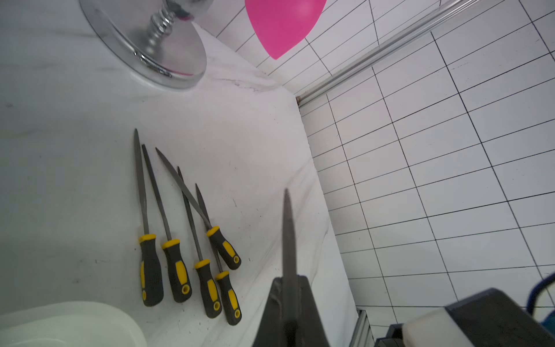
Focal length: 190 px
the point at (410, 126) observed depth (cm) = 57
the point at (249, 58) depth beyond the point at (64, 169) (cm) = 34
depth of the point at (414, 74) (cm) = 57
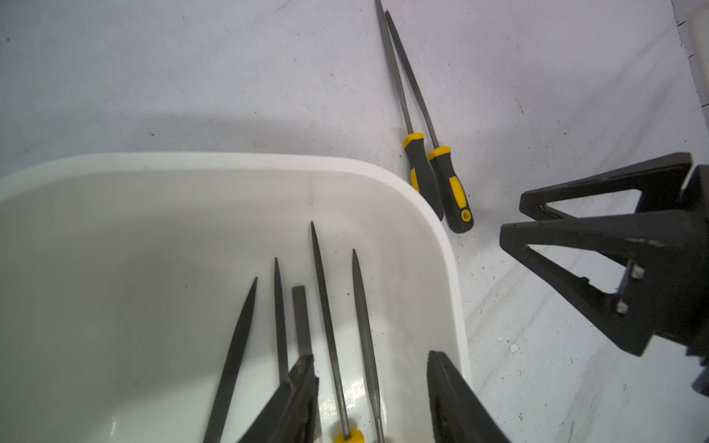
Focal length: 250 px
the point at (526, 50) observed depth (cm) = 25
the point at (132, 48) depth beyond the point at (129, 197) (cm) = 5
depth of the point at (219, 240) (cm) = 14
